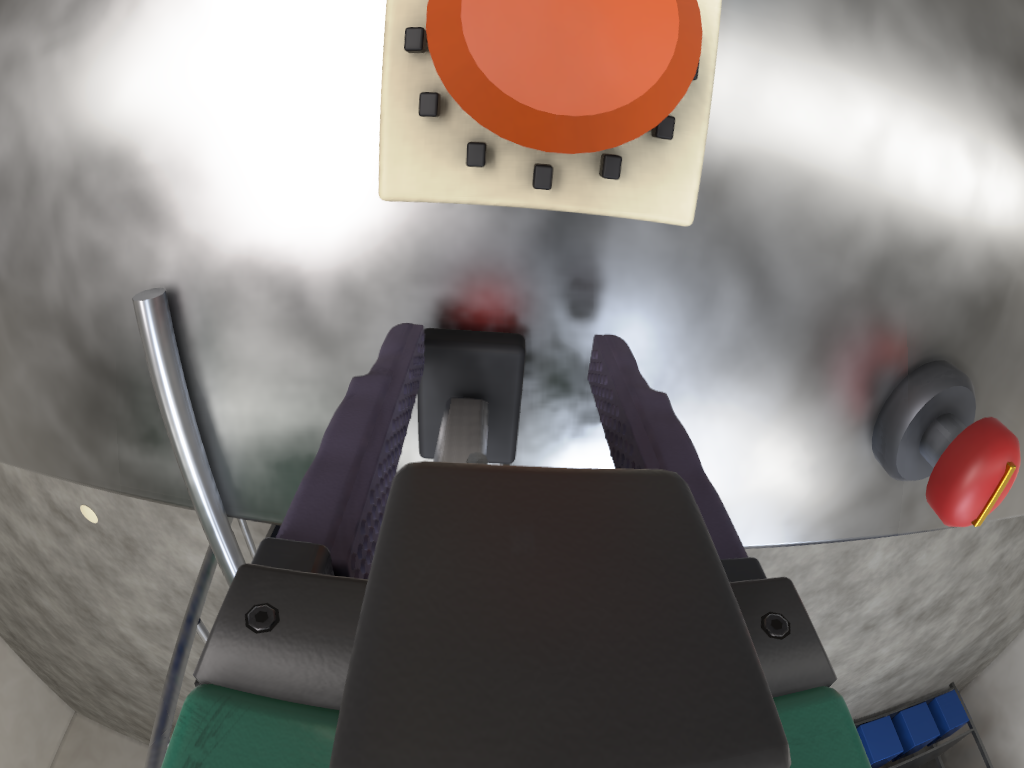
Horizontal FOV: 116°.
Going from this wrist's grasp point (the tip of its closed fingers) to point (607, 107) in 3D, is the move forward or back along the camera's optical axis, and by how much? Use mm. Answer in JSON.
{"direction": "back", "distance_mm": 71}

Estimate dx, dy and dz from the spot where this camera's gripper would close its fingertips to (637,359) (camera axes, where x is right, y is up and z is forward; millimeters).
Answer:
(51, -1, 29)

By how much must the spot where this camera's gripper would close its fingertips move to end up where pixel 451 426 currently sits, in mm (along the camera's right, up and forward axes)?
(-19, -25, -2)

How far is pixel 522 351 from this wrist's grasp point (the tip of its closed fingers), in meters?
0.013

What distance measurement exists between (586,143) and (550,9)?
0.108ft

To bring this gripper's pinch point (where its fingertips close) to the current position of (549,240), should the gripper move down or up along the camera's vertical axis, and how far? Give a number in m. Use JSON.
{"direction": "up", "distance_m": 0.040}

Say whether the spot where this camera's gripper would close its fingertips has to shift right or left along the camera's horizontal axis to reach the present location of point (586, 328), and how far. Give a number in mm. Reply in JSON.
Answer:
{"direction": "right", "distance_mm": 30}

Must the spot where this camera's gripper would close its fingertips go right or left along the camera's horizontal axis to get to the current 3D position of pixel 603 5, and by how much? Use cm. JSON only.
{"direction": "right", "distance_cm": 2.1}

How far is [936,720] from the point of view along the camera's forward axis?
2636mm

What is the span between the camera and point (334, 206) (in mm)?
167

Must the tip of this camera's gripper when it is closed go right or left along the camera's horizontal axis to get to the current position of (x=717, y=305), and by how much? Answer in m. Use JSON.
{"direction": "right", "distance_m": 0.082}

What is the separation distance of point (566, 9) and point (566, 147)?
33mm

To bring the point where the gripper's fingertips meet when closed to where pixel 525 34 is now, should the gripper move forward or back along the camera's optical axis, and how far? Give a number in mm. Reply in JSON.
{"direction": "back", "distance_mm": 79}

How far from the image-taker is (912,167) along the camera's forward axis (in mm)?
151

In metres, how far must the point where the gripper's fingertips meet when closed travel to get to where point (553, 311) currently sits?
0.030

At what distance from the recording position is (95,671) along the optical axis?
2.574 metres

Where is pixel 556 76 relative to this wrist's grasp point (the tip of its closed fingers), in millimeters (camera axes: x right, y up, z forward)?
(11, 55, -74)

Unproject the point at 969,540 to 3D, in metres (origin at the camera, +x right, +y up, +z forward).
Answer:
(2.302, -0.788, 1.709)

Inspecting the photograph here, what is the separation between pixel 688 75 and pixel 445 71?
0.057 metres

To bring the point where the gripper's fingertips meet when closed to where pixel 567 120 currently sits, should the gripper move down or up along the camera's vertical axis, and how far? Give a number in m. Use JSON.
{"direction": "up", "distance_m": 0.047}
